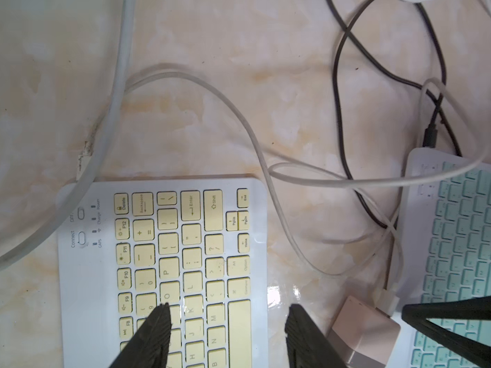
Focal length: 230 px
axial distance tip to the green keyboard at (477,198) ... 13.7 cm.
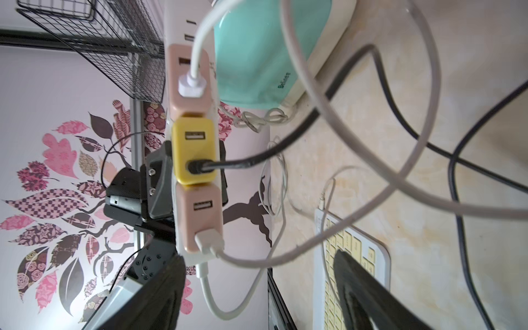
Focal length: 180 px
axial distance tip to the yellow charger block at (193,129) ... 5.3 cm.
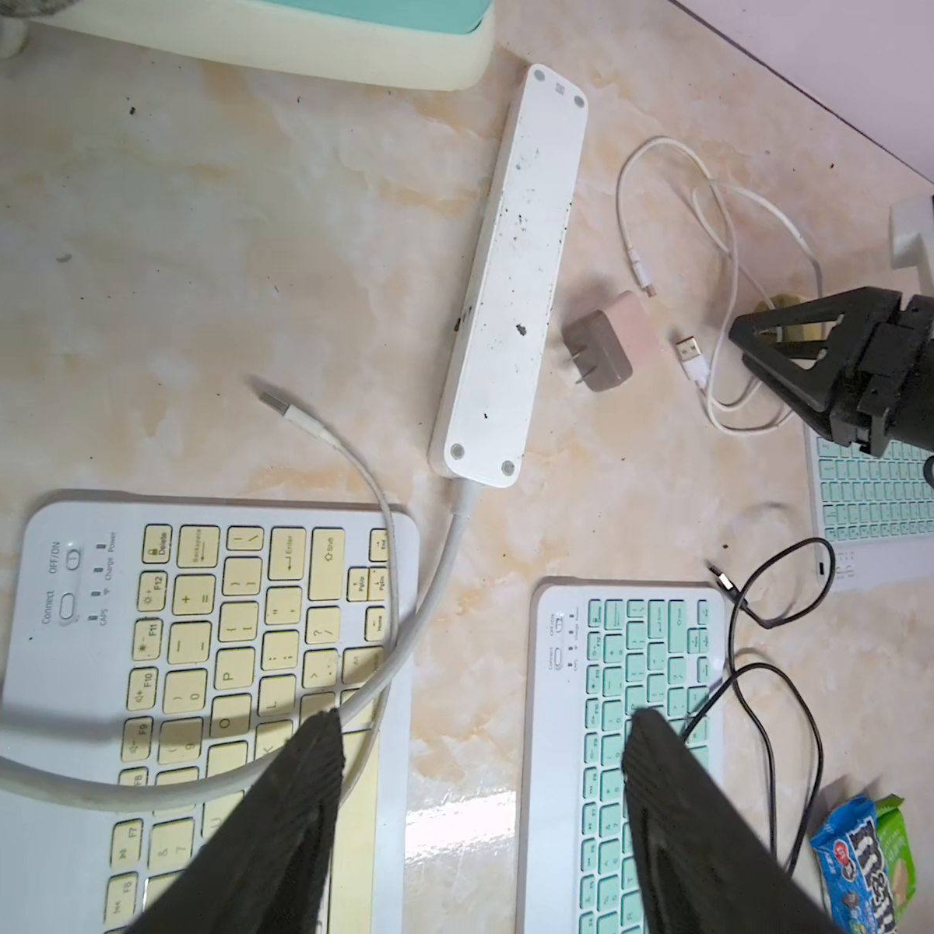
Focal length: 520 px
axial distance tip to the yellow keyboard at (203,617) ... 9.6 cm.
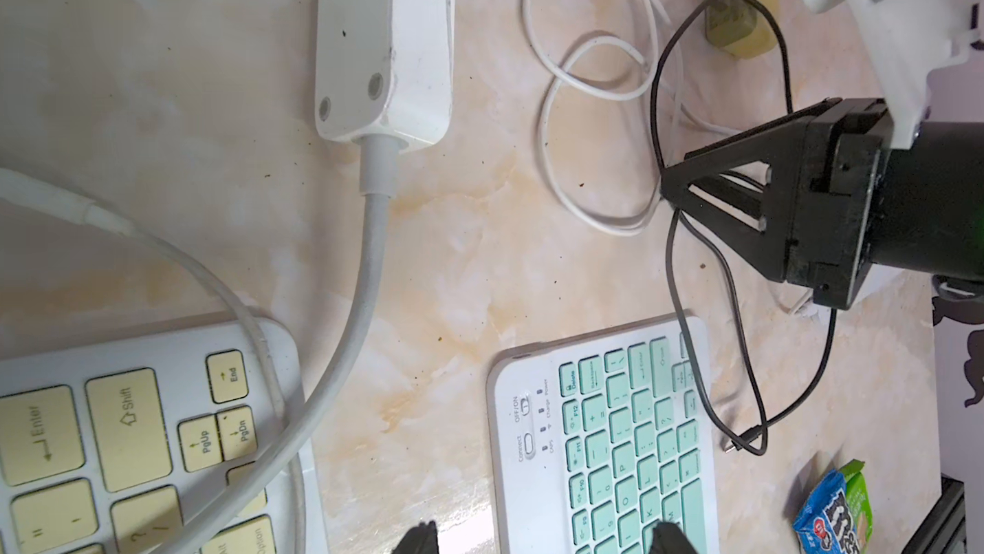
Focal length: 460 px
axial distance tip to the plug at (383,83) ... 8.1 cm.
